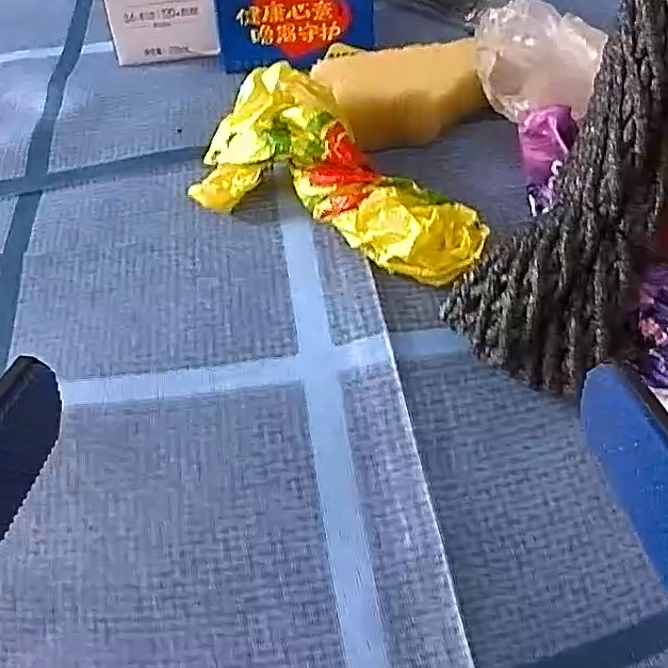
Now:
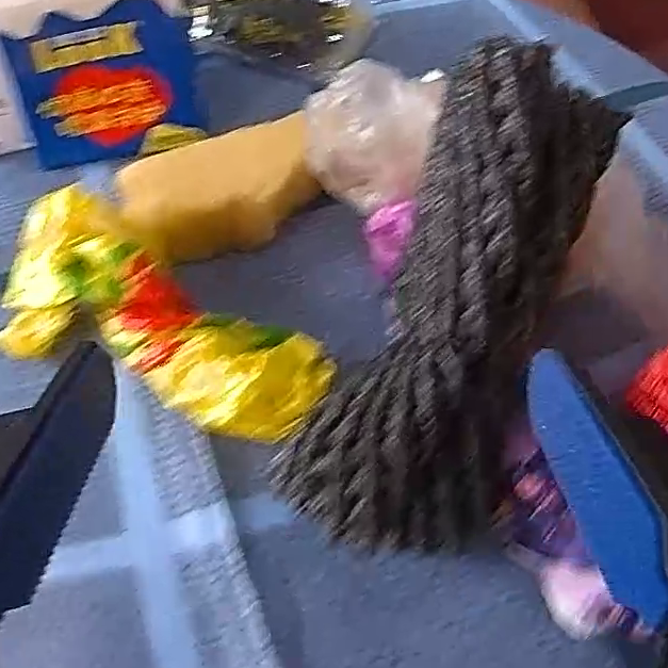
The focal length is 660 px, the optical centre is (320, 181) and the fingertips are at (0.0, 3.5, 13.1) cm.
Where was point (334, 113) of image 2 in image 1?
[502, 26]
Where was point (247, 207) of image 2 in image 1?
[420, 104]
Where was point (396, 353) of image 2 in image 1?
[543, 215]
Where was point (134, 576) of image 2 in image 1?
[302, 390]
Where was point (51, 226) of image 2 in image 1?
[258, 94]
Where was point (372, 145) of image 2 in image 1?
[533, 52]
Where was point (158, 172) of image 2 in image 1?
[345, 68]
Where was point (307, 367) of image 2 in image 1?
[468, 225]
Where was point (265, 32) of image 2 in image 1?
out of view
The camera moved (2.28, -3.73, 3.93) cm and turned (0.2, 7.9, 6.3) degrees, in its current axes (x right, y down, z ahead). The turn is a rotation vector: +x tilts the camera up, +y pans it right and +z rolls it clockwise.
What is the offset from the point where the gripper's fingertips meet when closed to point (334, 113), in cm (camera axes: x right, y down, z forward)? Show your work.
Same point in image 1: (502, 26)
Lens distortion: too large to triangulate
Depth ≈ 18.4 cm
Right of the camera = (x - centre x) · depth / focal length = (334 - 320) · 18.4 / 660 = 0.4 cm
Down from the camera = (y - centre y) · depth / focal length = (113 - 181) · 18.4 / 660 = -1.9 cm
From the fingertips = (right, down, depth) - fingertips = (0.4, -1.9, 18.4) - (0.0, 3.5, 13.1) = (0.4, -5.4, 5.3) cm
If I closed now, would that point be between the fingertips? no
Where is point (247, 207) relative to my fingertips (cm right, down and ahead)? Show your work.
Same point in image 1: (420, 104)
Lens distortion: small
Corrected for the turn = (420, 104) rotated by (-0.2, -7.9, -6.3) degrees = (320, 102)
Disparity in y = 102 - 207 = -105 px
Pixels from centre = 102 - 181 = -79 px
Depth = (focal length · move down - pixels from centre · move ahead) / disparity = (660 · (-3.73) - (-79) · 3.93) / (-105) = (-2461.8 - (-310.47)) / (-105) = -2151.33 / (-105) = 20.5 cm
Right of the camera = (x - centre x) · depth / focal length = (247 - 320) · 20.5 / 660 = -2.3 cm
Down from the camera = (y - centre y) · depth / focal length = (207 - 181) · 20.5 / 660 = 0.8 cm
From the fingertips = (right, down, depth) - fingertips = (-2.3, 0.8, 20.5) - (0.0, 3.5, 13.1) = (-2.3, -2.7, 7.4) cm
If I closed now, would that point be between the fingertips? no
